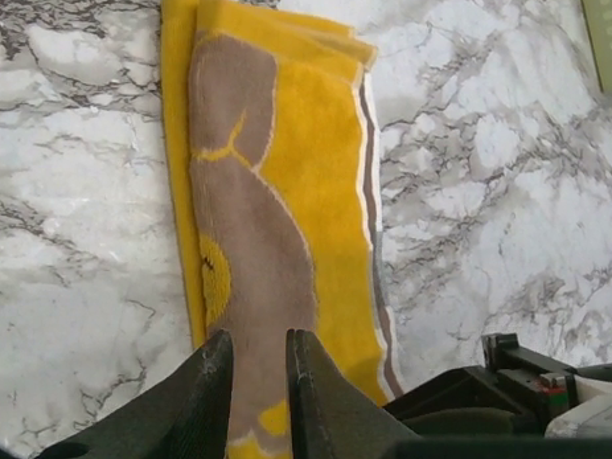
<question>Does the spot at pixel (x=165, y=435) or the spot at pixel (x=69, y=128) sit farther from the camera?</question>
<answer>spot at pixel (x=69, y=128)</answer>
<question>is the spot at pixel (x=608, y=216) further away than 1 m from cam
Answer yes or no.</question>
<answer>No</answer>
<question>Range to the spot at pixel (x=340, y=311), in m? Leave out the unit.</question>
<answer>0.318</answer>
<question>How much is the distance from the spot at pixel (x=340, y=311) to the spot at pixel (x=171, y=445), in m? Leave out the unit.</question>
<answer>0.247</answer>
<question>Looking at this photo, would you say the spot at pixel (x=543, y=324) is nearer to the camera than the spot at pixel (x=171, y=445)? Answer yes or no.</question>
<answer>No</answer>
<question>Any idea how far the spot at pixel (x=69, y=128) is from the spot at pixel (x=608, y=216), in m? Leave out the unit.</question>
<answer>0.549</answer>
